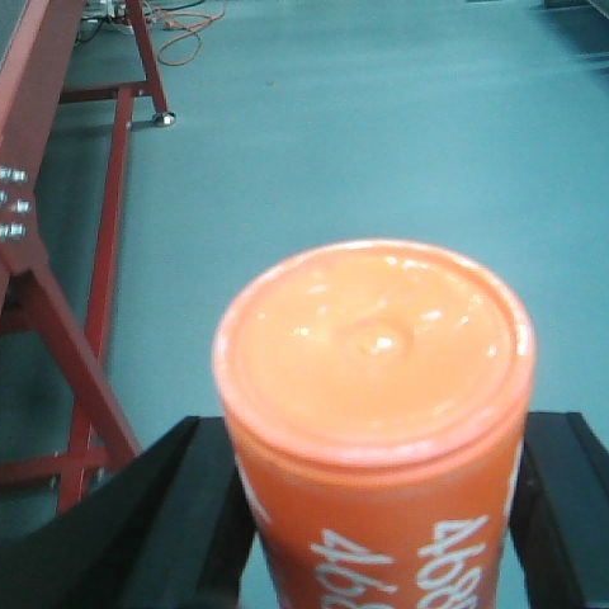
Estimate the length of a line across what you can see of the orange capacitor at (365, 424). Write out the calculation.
True size ≈ 4.4 cm
Opposite edges: (227, 424), (523, 424)
Apparent size = 523 - 227 = 296 px
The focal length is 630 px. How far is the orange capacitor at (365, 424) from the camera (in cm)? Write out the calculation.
Depth = focal length × true size / apparent size = 630 × 4.4 / 296 = 9.4 cm
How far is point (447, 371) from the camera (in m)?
0.094
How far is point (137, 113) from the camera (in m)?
2.094
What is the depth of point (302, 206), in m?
1.802
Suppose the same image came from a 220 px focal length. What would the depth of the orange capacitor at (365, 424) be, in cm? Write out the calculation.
Depth = focal length × true size / apparent size = 220 × 4.4 / 296 = 3.3 cm
